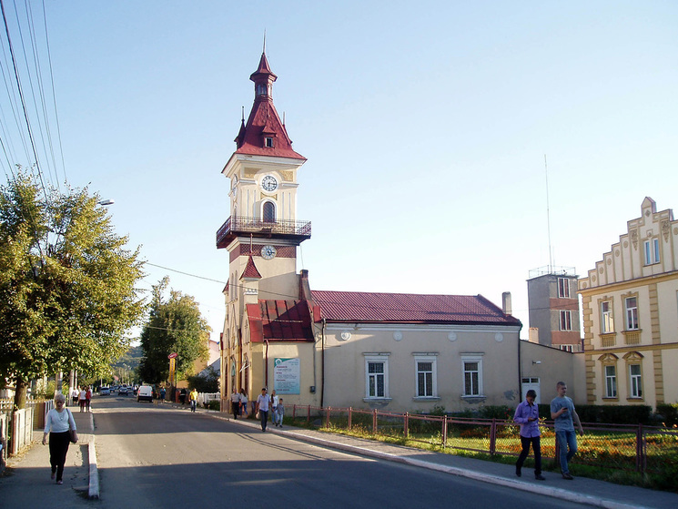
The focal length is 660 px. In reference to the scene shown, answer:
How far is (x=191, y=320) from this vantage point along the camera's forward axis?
65.1 meters

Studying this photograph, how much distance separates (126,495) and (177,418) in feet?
77.8

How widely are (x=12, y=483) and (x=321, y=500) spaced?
6.17m

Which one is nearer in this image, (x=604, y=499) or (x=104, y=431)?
(x=604, y=499)

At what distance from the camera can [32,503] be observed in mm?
10534

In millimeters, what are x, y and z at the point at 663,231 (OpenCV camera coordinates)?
(15812, -1108, 32240)

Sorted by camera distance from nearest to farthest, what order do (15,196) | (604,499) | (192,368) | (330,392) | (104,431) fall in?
(604,499)
(15,196)
(104,431)
(330,392)
(192,368)

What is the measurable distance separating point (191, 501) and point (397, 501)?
3.24 metres

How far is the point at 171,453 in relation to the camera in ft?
56.9

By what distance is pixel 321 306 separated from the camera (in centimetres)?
3769

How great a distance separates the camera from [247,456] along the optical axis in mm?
16455

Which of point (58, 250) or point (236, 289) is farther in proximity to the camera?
point (236, 289)

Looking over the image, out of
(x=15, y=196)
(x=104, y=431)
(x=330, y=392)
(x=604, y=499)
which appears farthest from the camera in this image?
(x=330, y=392)

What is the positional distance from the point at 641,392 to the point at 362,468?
24.3m

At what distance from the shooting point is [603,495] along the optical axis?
10677mm

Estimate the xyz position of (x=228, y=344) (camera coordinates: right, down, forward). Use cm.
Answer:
(-726, 594, 4366)

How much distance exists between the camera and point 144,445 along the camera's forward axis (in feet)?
63.8

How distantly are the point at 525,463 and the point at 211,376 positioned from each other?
51.1m

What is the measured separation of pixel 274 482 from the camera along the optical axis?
12134 mm

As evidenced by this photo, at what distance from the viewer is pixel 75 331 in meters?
19.1

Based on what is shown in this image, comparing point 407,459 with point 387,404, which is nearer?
point 407,459

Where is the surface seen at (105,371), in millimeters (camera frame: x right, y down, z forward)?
(-7209, 3590, 20427)

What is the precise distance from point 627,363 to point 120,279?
2648 cm
